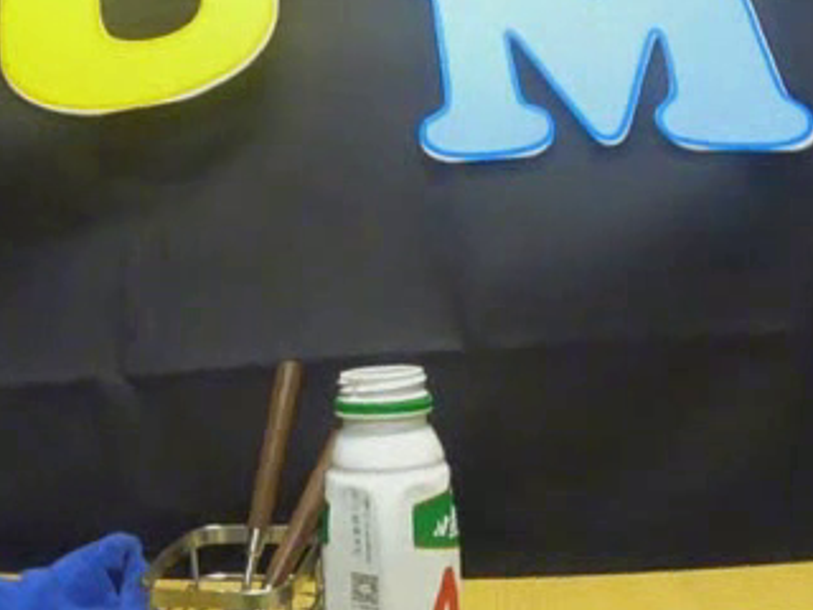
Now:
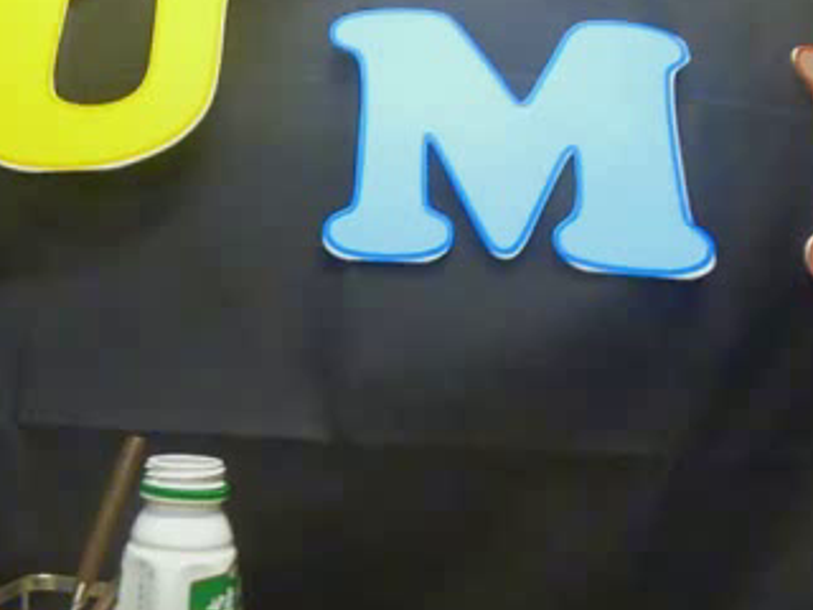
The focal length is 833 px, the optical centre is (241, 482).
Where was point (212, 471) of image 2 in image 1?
[412, 380]
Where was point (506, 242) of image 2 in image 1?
[610, 128]
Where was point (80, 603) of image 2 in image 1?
[257, 553]
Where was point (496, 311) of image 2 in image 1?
[611, 199]
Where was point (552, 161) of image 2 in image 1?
[639, 45]
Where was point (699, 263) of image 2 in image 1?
[803, 133]
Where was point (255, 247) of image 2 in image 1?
[348, 162]
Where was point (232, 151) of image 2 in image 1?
[304, 69]
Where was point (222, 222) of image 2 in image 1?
[309, 141]
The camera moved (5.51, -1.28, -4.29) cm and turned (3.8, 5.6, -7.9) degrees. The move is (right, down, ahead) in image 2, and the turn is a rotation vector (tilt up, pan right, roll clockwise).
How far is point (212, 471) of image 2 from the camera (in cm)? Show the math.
In image 1: (412, 380)
Lens distortion: too large to triangulate
Depth ≈ 38.0 cm
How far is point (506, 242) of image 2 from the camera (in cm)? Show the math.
In image 1: (610, 128)
Lens distortion: too large to triangulate
Depth ≈ 70.2 cm
